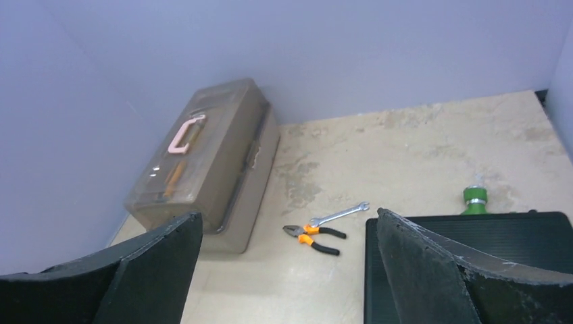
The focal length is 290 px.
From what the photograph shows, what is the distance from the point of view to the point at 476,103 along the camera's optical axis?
2.350 ft

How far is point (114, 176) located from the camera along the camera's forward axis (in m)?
0.94

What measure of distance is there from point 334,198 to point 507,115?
0.44 m

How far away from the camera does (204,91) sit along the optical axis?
2.634ft

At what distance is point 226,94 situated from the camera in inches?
29.31

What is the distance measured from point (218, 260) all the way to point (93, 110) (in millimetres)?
627

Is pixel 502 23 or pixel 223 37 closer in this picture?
pixel 502 23

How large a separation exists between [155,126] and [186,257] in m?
1.08

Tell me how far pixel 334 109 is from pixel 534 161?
1.563 feet

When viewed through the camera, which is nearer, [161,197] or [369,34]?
[161,197]

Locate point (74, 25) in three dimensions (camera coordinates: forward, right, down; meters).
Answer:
(0.812, -0.609, -0.393)

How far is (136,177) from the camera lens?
1.01m

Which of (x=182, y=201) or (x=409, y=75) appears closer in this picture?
(x=182, y=201)

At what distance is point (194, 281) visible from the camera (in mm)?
658

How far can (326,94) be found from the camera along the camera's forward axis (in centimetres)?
81.6

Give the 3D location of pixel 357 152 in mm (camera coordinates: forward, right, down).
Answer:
(750, 166, -35)

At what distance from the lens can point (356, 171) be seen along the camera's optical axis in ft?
2.33

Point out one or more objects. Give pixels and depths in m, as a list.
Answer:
- case (513, 233): 0.438 m
